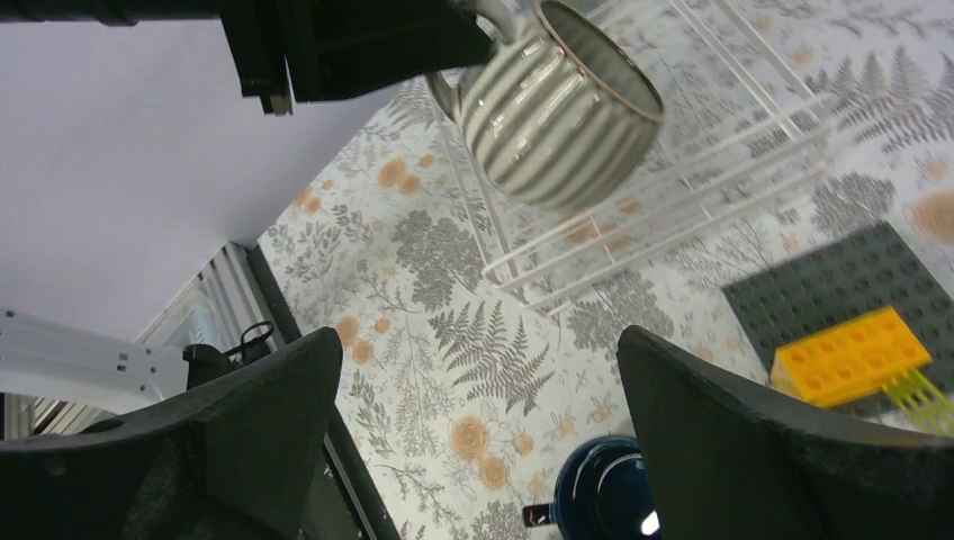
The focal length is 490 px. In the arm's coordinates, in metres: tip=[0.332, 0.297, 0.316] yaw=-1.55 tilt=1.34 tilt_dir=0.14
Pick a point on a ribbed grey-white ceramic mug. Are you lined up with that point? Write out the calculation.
Ribbed grey-white ceramic mug: at (555, 109)
Where the gripper would land if lowered vertically: (652, 437)
Offset right in the picture ≈ 0.022 m (as if seen from straight overhead; perspective puts the point's pixel left of the landing spot)
Offset up in the picture ≈ 0.106 m
Picture right, in the arm's axes = (cos(yaw), sin(yaw)) = (cos(-1.55), sin(-1.55)) = (0.021, -1.000)
Picture up, in the arm's axes = (-sin(yaw), cos(yaw)) = (1.000, 0.021)
Move = offset right × picture right + offset up × picture up = 0.022 × (0.021, -1.000) + 0.106 × (1.000, 0.021) = (0.106, -0.020) m
New position = tip + move = (0.332, 0.297) + (0.106, -0.020) = (0.438, 0.277) m
Distance to move = √(0.106² + (-0.020)²) = 0.108 m
Lined up (within 0.02 m)? 0.108 ≥ 0.02, so no
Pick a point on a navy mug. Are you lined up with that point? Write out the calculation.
Navy mug: at (601, 509)
Where the gripper would land if lowered vertically: (652, 437)
Offset right in the picture ≈ -0.045 m
Offset up in the picture ≈ -0.053 m
Picture right, in the arm's axes = (cos(yaw), sin(yaw)) = (cos(-1.55), sin(-1.55)) = (0.021, -1.000)
Picture up, in the arm's axes = (-sin(yaw), cos(yaw)) = (1.000, 0.021)
Move = offset right × picture right + offset up × picture up = -0.045 × (0.021, -1.000) + (-0.053) × (1.000, 0.021) = (-0.054, 0.044) m
New position = tip + move = (0.332, 0.297) + (-0.054, 0.044) = (0.278, 0.341) m
Distance to move = √((-0.054)² + 0.044²) = 0.070 m
Lined up (within 0.02 m)? 0.070 ≥ 0.02, so no
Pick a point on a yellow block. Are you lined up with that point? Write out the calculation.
Yellow block: at (836, 366)
Where the gripper would land if lowered vertically: (652, 437)
Offset right in the picture ≈ 0.122 m
Offset up in the picture ≈ 0.020 m
Picture right, in the arm's axes = (cos(yaw), sin(yaw)) = (cos(-1.55), sin(-1.55)) = (0.021, -1.000)
Picture up, in the arm's axes = (-sin(yaw), cos(yaw)) = (1.000, 0.021)
Move = offset right × picture right + offset up × picture up = 0.122 × (0.021, -1.000) + 0.020 × (1.000, 0.021) = (0.023, -0.122) m
New position = tip + move = (0.332, 0.297) + (0.023, -0.122) = (0.355, 0.175) m
Distance to move = √(0.023² + (-0.122)²) = 0.124 m
Lined up (within 0.02 m)? 0.124 ≥ 0.02, so no
